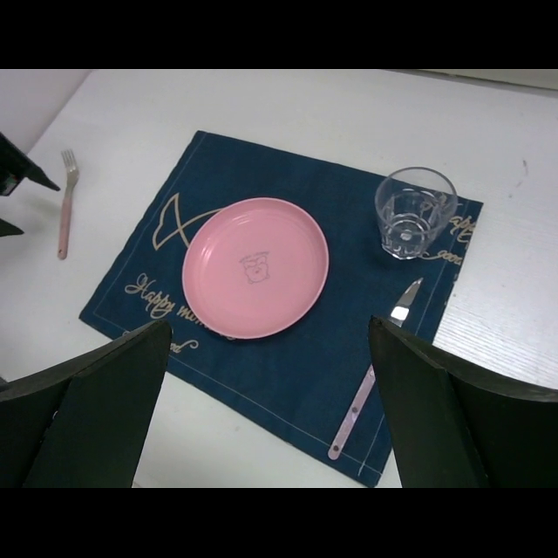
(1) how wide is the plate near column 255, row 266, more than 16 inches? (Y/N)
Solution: N.
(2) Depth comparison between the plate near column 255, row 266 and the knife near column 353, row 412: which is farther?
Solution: plate
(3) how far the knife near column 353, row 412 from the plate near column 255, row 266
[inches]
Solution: 8.7
